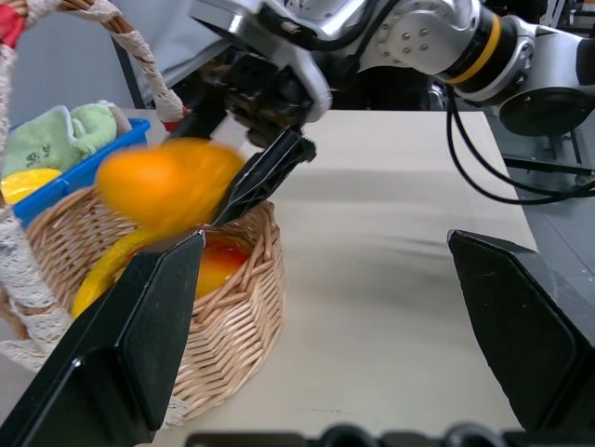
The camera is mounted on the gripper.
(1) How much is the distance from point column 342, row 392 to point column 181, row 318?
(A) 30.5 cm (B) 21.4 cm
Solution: (B)
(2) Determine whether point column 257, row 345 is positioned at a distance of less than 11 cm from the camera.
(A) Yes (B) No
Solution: (B)
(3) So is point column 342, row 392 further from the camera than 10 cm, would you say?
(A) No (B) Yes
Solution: (B)
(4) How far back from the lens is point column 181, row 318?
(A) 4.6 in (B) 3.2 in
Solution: (B)
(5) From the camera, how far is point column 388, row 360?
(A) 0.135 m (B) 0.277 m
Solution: (B)
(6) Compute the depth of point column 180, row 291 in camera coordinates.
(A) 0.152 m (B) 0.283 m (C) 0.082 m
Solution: (C)
